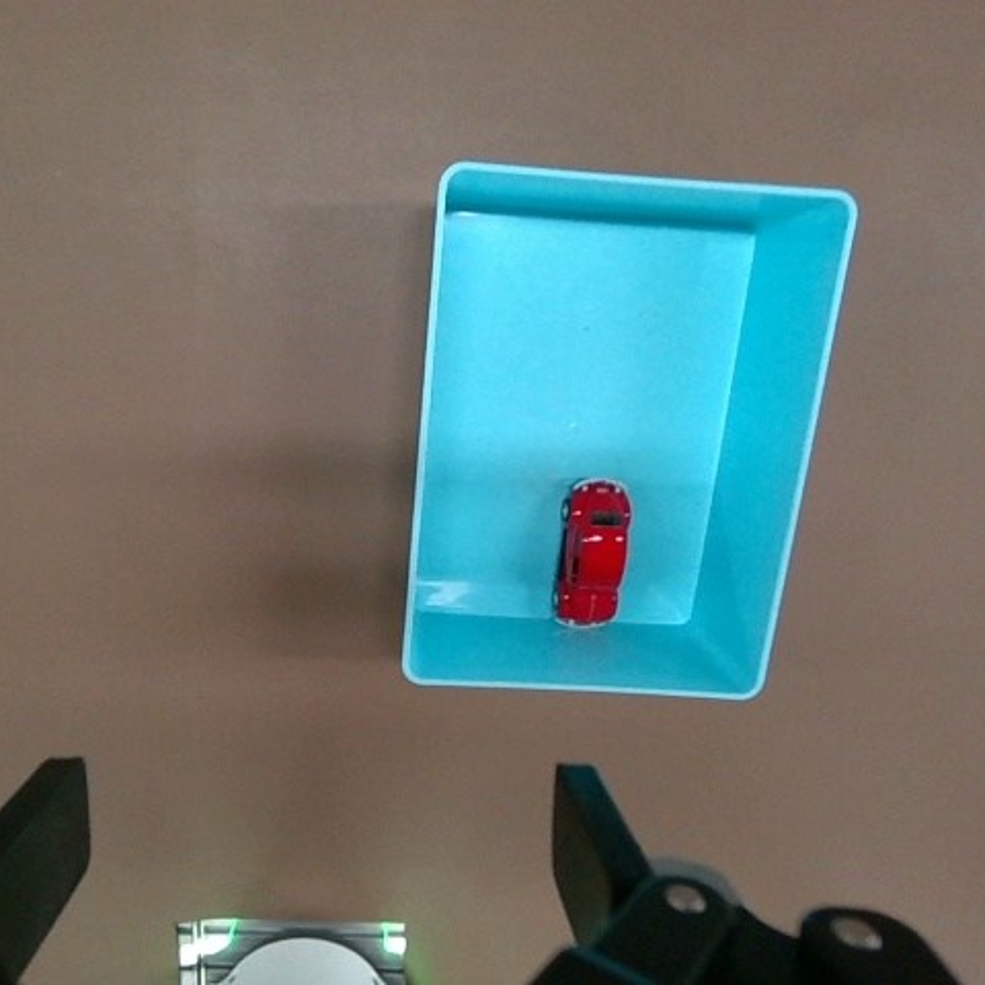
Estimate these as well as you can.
Identify which is larger in the physical world, the blue box at <633, 329> or the glossy red beetle toy. Format: JSON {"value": "blue box"}
To be placed on the blue box at <633, 329>, does the glossy red beetle toy have to go down or up in the frame? Format: JSON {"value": "up"}
